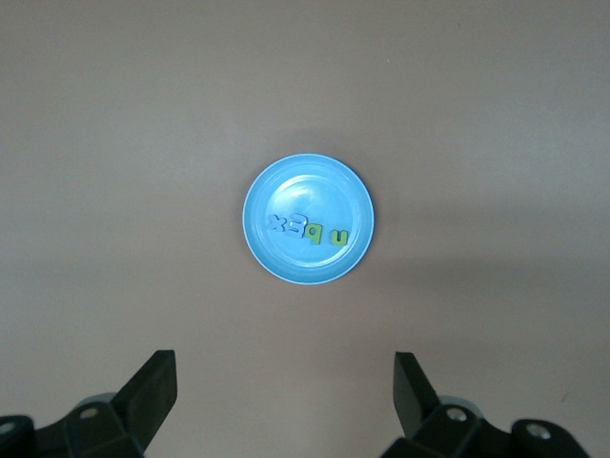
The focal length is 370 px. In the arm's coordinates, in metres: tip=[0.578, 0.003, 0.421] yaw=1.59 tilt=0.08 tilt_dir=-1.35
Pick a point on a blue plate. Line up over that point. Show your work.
Blue plate: pixel (308, 207)
Going straight down, the gripper lands at: (323, 244)
Gap right in the image ≈ -0.022 m
Gap up in the image ≈ 0.058 m
Image right, in the arm's axes = (cos(yaw), sin(yaw)) = (cos(1.59), sin(1.59)) = (-0.019, 1.000)
Image up, in the arm's axes = (-sin(yaw), cos(yaw)) = (-1.000, -0.019)
Move = gap right · image right + gap up · image up = -0.022 · (-0.019, 1.000) + 0.058 · (-1.000, -0.019) = (-0.058, -0.023) m
Target = tip + move = (0.578, 0.003) + (-0.058, -0.023) = (0.520, -0.020) m
Length of the move = √((-0.058)² + (-0.023)²) = 0.062 m
Lined up already (within 0.02 m)? 0.062 ≥ 0.02, so no
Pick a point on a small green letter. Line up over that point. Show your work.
Small green letter: pixel (312, 229)
Going straight down, the gripper lands at: (323, 244)
Gap right in the image ≈ -0.017 m
Gap up in the image ≈ 0.024 m
Image right, in the arm's axes = (cos(yaw), sin(yaw)) = (cos(1.59), sin(1.59)) = (-0.019, 1.000)
Image up, in the arm's axes = (-sin(yaw), cos(yaw)) = (-1.000, -0.019)
Move = gap right · image right + gap up · image up = -0.017 · (-0.019, 1.000) + 0.024 · (-1.000, -0.019) = (-0.024, -0.017) m
Target = tip + move = (0.578, 0.003) + (-0.024, -0.017) = (0.554, -0.014) m
Length of the move = √((-0.024)² + (-0.017)²) = 0.029 m
Lined up already (within 0.02 m)? 0.029 ≥ 0.02, so no
